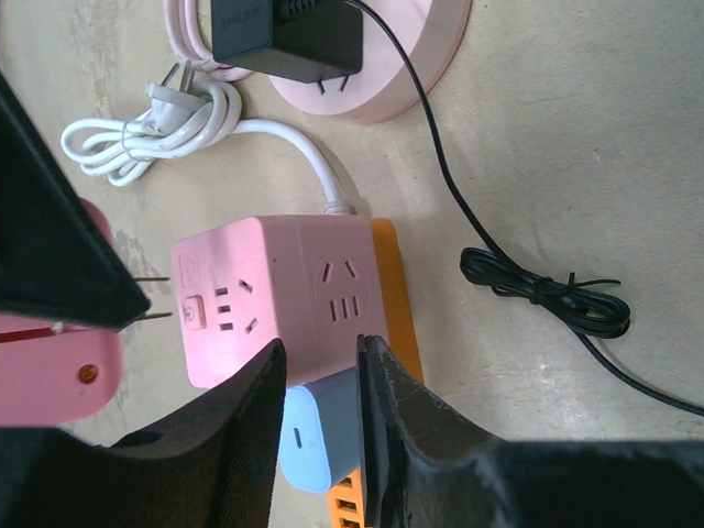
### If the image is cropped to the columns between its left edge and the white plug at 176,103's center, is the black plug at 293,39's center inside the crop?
No.

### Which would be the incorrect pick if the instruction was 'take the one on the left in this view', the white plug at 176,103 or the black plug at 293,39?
The black plug.

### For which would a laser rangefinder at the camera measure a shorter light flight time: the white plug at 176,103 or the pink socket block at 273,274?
The pink socket block.

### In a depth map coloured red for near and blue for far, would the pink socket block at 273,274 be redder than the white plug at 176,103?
Yes.

